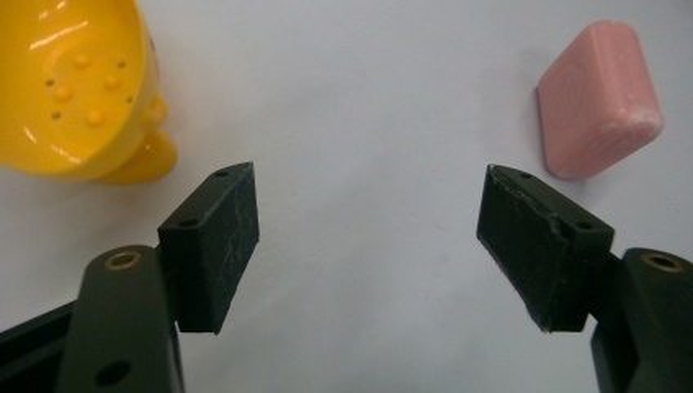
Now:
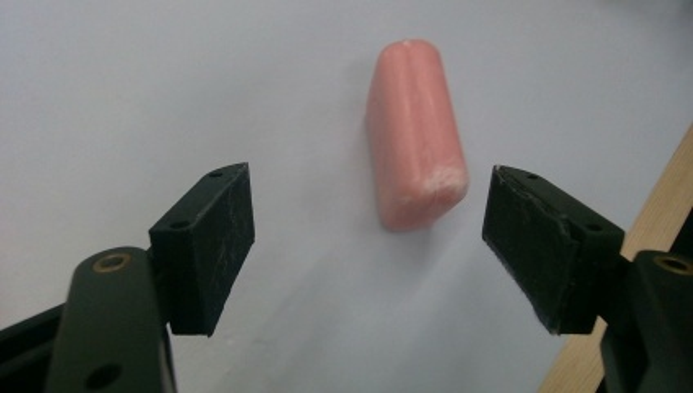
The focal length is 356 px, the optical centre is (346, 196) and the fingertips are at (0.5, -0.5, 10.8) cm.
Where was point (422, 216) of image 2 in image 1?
[607, 153]
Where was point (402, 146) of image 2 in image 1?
[609, 87]
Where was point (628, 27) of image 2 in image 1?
out of view
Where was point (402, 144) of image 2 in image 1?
[609, 86]
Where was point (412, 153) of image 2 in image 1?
[618, 94]
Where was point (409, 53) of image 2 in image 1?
[614, 29]
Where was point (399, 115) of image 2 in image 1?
[605, 68]
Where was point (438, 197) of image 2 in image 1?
[639, 129]
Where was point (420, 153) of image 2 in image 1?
[626, 95]
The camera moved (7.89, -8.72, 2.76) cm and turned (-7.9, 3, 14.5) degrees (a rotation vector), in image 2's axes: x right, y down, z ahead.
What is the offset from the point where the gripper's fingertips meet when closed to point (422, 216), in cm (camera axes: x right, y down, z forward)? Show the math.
Same point in image 1: (607, 153)
Lens distortion: small
Without the rotation = (607, 153) rotated by (7.9, -3, -14.5) degrees = (564, 42)
Parallax in y = 42 - 216 = -174 px
Pixels from centre = 42 - 196 = -154 px
Depth = (focal length * move down - pixels from centre * move ahead) / parallax = (356 * (-8.72) - (-154) * 2.76) / (-174) = (-3104.32 - (-425.04)) / (-174) = -2679.28 / (-174) = 15.4 cm
Right of the camera = (x - centre x) * depth / focal length = (422 - 346) * 15.4 / 356 = 3.3 cm
Down from the camera = (y - centre y) * depth / focal length = (216 - 196) * 15.4 / 356 = 0.9 cm
From the fingertips = (right, down, depth) - fingertips = (3.3, 0.9, 15.4) - (0.5, -0.5, 10.8) = (2.8, 1.4, 4.6) cm
Between the fingers? no
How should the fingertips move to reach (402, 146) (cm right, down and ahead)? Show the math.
Same point in image 1: (609, 87)
Lens distortion: small
Without the rotation = (609, 87) rotated by (7.9, -3, -14.5) degrees = (555, -28)
Parallax in y = -28 - 146 = -174 px
Pixels from centre = -28 - 196 = -224 px
Depth = (focal length * move down - pixels from centre * move ahead) / parallax = (356 * (-8.72) - (-224) * 2.76) / (-174) = (-3104.32 - (-618.24)) / (-174) = -2486.08 / (-174) = 14.3 cm
Right of the camera = (x - centre x) * depth / focal length = (402 - 346) * 14.3 / 356 = 2.2 cm
Down from the camera = (y - centre y) * depth / focal length = (146 - 196) * 14.3 / 356 = -2.0 cm
From the fingertips = (right, down, depth) - fingertips = (2.2, -2.0, 14.3) - (0.5, -0.5, 10.8) = (1.7, -1.5, 3.5) cm
Between the fingers? no
